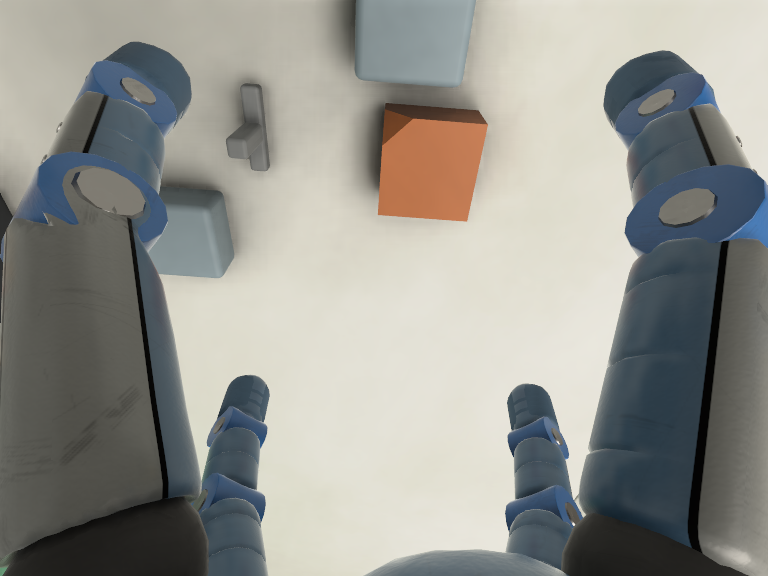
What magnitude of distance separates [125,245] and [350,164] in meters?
0.189

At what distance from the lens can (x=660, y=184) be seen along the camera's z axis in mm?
66

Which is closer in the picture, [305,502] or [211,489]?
[211,489]

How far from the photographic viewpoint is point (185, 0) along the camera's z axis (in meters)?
0.188

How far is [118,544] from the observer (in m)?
0.039

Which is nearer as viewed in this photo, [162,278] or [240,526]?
[240,526]

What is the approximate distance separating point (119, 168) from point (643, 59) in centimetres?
11.2

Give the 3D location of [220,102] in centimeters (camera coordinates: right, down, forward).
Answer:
(-8.8, -10.0, 21.5)

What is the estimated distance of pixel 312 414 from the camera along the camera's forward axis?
380 millimetres

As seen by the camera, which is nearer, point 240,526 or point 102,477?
point 102,477

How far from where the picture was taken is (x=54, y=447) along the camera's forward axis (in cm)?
4.1

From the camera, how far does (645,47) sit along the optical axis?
7.66 inches

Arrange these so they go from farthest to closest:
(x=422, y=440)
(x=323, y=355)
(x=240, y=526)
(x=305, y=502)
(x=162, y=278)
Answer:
1. (x=305, y=502)
2. (x=422, y=440)
3. (x=323, y=355)
4. (x=162, y=278)
5. (x=240, y=526)

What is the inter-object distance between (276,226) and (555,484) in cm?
20.9

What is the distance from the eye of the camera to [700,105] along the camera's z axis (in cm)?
7.3

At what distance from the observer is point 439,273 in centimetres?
27.8

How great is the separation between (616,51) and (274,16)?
167 mm

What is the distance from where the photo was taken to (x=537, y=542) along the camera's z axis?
10.4 centimetres

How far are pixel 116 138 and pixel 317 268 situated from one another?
0.688 ft

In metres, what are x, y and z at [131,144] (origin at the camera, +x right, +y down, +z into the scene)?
(-0.045, -0.025, 0.071)

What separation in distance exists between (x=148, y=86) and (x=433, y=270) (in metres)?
0.212

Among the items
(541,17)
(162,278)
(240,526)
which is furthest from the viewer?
(162,278)

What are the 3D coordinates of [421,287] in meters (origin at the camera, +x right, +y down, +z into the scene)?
(0.027, 0.000, 0.286)
